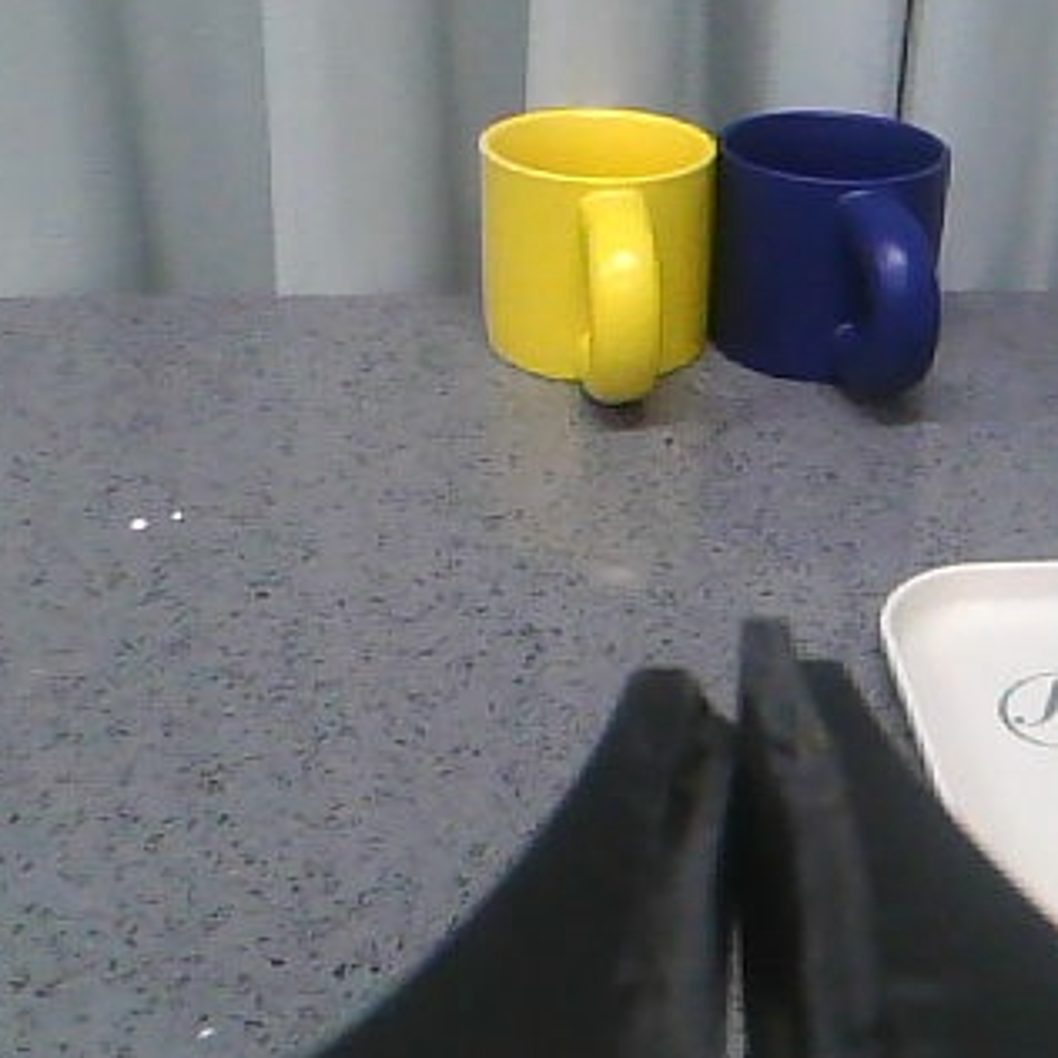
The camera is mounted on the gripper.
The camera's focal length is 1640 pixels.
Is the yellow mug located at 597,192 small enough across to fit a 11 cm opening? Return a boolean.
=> True
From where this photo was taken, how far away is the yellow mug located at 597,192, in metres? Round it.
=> 0.58 m
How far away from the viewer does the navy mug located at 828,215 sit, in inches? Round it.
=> 23 in
